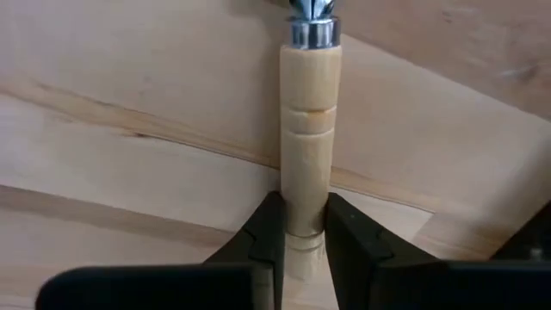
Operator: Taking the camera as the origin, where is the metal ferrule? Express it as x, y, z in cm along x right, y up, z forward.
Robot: (0.9, 3.1, 7.2)
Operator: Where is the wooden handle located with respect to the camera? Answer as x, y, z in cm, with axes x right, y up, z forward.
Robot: (0.8, 2.4, 7.5)
